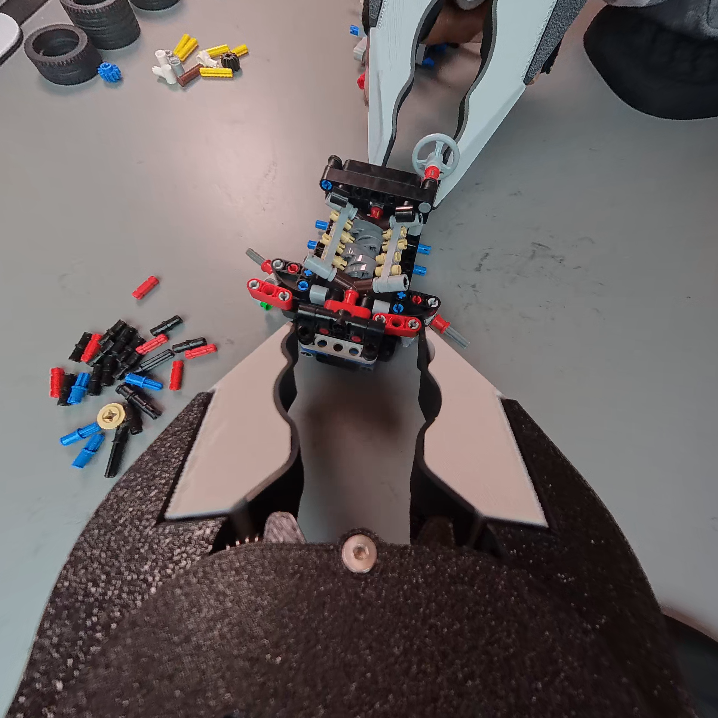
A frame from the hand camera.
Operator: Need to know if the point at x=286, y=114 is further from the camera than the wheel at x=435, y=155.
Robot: yes
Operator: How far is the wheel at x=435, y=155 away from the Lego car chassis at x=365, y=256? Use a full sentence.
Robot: The segment joining the wheel at x=435, y=155 and the Lego car chassis at x=365, y=256 has a length of 2.3 inches.
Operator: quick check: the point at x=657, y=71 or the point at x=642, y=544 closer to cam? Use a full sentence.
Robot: Between the point at x=657, y=71 and the point at x=642, y=544, the one that comes first in depth is the point at x=642, y=544.
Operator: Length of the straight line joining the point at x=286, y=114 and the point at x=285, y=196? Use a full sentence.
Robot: The direct distance between the point at x=286, y=114 and the point at x=285, y=196 works out to 3.0 inches.
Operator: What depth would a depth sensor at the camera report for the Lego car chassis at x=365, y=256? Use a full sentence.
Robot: Seen from the camera, the Lego car chassis at x=365, y=256 lies at a depth of 5.9 inches.
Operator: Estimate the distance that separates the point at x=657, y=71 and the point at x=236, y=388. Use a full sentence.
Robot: The straight-line distance between the point at x=657, y=71 and the point at x=236, y=388 is 14.3 inches.
